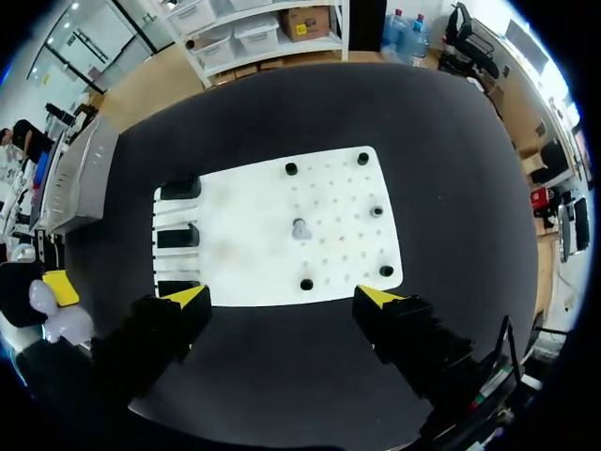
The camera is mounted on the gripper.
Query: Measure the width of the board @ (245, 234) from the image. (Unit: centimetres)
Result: approx. 15.8 centimeters
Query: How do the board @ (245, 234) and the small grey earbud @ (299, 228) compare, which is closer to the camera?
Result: the small grey earbud
